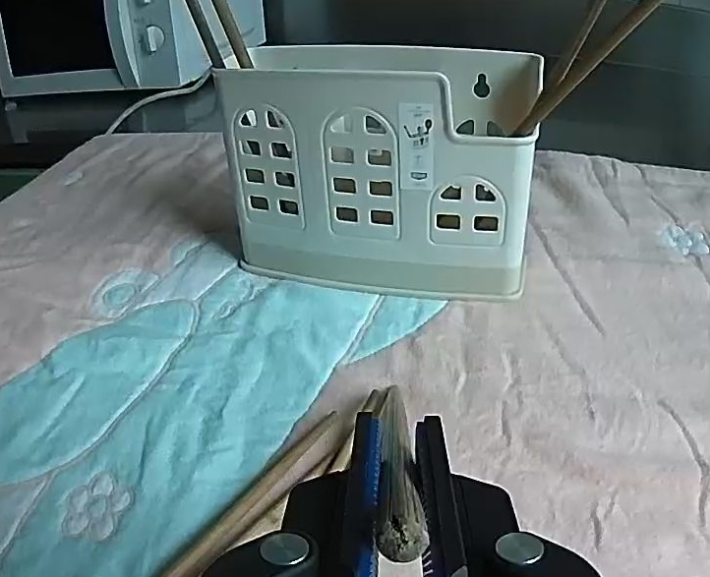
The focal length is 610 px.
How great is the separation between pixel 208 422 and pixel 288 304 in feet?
0.35

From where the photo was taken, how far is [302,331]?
0.36m

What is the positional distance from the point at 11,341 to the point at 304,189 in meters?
0.23

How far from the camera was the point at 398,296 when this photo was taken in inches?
15.22

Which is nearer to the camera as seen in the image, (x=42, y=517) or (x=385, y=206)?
(x=42, y=517)

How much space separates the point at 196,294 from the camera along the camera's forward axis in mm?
403

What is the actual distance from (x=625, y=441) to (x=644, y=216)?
25.1 cm

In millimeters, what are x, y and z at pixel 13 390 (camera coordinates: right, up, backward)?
(-210, -63, -326)

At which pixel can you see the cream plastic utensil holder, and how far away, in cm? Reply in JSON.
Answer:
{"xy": [381, 174], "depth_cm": 34.6}

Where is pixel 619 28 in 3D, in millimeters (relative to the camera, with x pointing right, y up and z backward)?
(119, 119, -240)

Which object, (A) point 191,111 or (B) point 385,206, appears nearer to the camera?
(B) point 385,206

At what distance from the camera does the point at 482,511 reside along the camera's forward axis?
9.0 centimetres

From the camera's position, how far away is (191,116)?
0.75m

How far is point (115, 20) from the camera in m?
0.80

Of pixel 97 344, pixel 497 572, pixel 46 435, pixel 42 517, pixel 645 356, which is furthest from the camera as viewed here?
pixel 97 344

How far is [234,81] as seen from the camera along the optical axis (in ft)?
1.12

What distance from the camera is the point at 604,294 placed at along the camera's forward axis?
37.3cm

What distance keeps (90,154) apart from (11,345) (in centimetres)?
34.6
